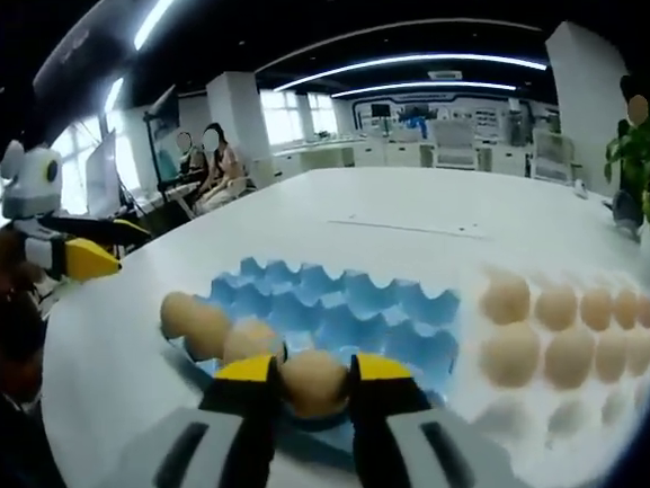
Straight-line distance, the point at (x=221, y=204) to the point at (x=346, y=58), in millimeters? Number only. 4230
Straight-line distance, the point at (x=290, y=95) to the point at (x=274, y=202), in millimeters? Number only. 6184
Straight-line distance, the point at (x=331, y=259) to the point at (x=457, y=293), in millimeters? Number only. 178
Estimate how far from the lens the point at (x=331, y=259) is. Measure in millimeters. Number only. 315
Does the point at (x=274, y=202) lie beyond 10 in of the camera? yes
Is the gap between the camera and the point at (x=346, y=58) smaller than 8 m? yes
